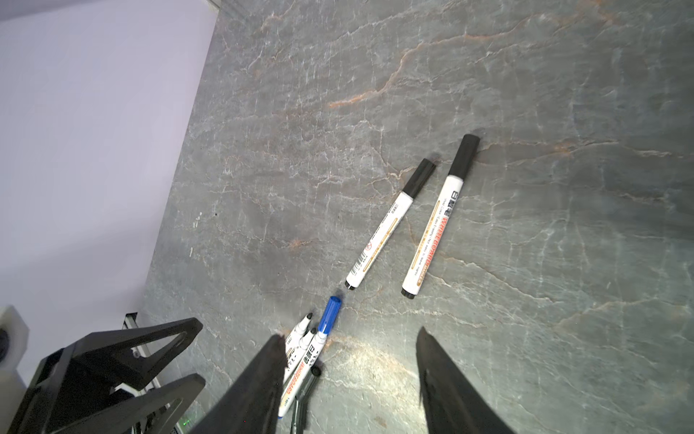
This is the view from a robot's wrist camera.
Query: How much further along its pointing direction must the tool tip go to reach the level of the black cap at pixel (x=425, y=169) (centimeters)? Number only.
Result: 14.4
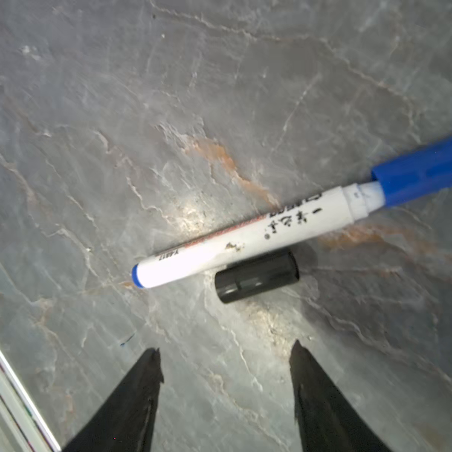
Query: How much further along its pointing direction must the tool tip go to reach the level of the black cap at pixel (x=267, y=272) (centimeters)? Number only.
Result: 1.9
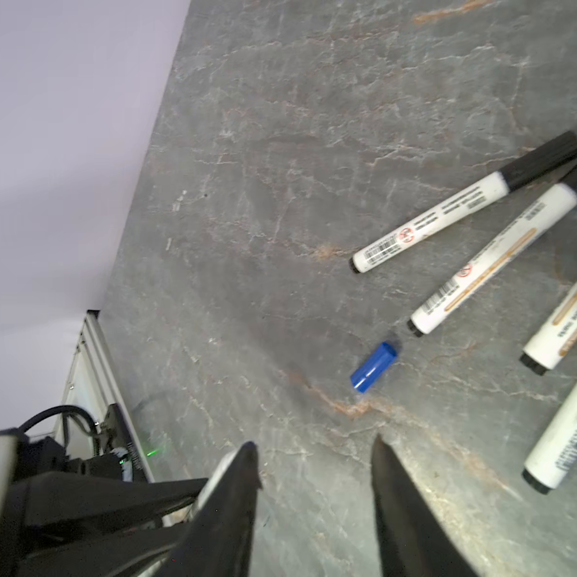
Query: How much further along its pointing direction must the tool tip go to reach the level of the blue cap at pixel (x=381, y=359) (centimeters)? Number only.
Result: 10.2
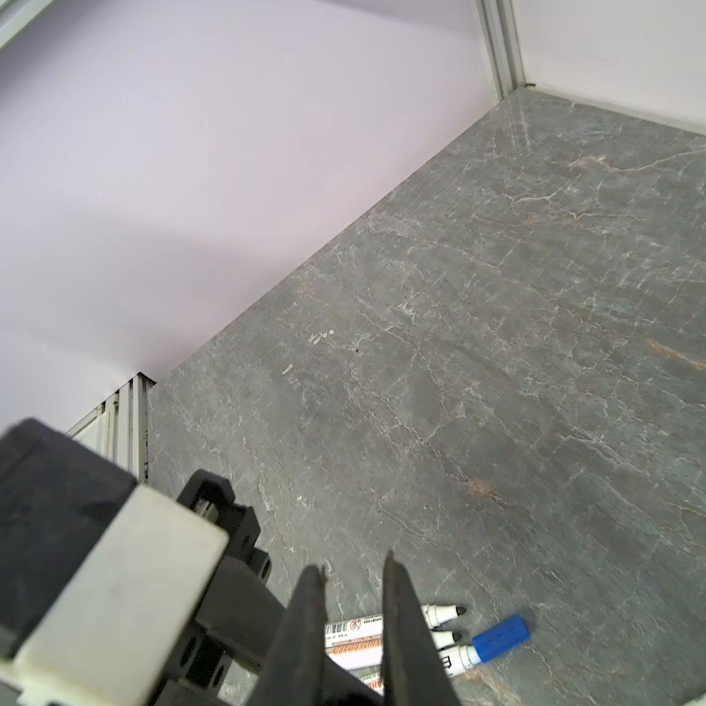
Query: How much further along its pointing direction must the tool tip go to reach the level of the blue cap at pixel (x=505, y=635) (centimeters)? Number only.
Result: 9.4
